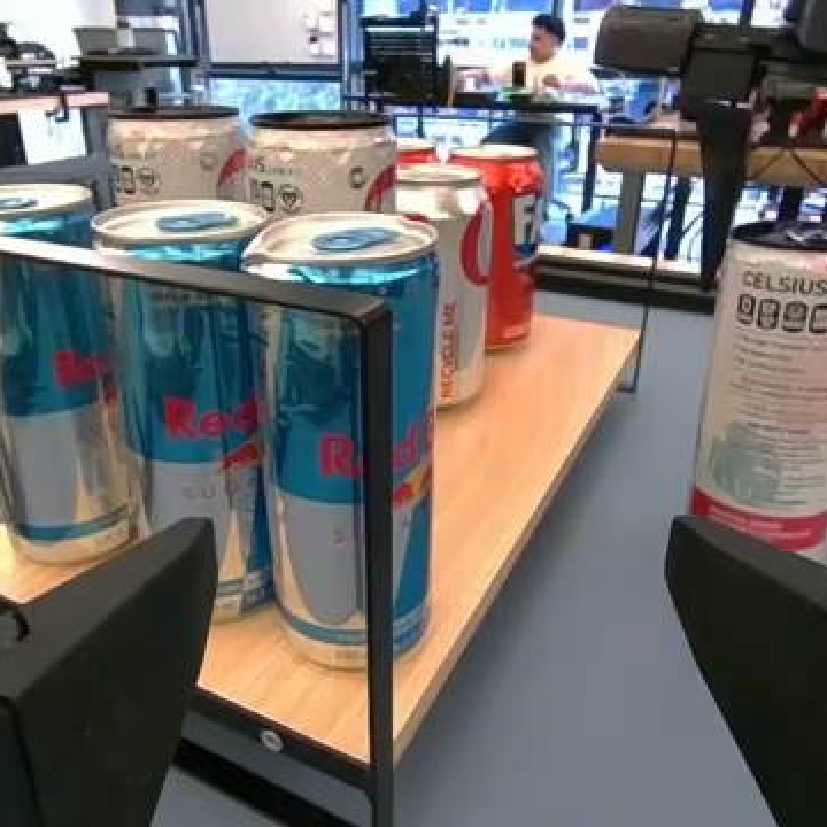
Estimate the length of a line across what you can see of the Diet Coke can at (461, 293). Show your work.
Actual size ≈ 12.0 cm
Edge pixels: (435, 163), (480, 384)
Size in pixels = √((480 - 435)² + (384 - 163)²) = 226 px
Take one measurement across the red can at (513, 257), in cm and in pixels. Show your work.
Actual size ≈ 11.9 cm
Edge pixels: (491, 145), (528, 332)
Size in pixels = √((528 - 491)² + (332 - 145)²) = 191 px
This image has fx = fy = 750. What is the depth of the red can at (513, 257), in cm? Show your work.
Depth = focal length × actual size / size in pixels = 750 × 11.9 / 191 = 46.7 cm
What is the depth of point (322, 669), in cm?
24.1
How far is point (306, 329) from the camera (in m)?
0.192
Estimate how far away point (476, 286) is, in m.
0.382
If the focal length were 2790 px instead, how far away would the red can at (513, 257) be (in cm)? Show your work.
Depth = focal length × actual size / size in pixels = 2790 × 11.9 / 191 = 173.8 cm
